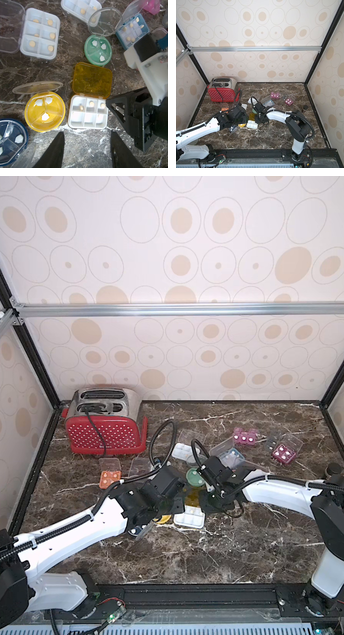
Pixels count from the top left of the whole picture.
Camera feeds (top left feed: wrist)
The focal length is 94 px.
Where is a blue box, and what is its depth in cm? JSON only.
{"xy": [132, 31], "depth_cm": 28.5}
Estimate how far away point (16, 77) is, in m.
0.189
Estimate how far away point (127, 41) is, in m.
0.279
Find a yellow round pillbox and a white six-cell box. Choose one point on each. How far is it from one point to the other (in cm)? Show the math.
Yellow round pillbox: pixel (45, 111), depth ~ 19.6 cm
White six-cell box: pixel (40, 33), depth ~ 20.1 cm
Offset in the image plane ~ 15.4 cm
Depth offset = 20.1 - 19.6 = 0.5 cm
Total distance = sqrt(offset in the image plane**2 + depth offset**2) = sqrt(15.4**2 + 0.5**2) = 15.4 cm
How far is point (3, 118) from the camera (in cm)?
16.3
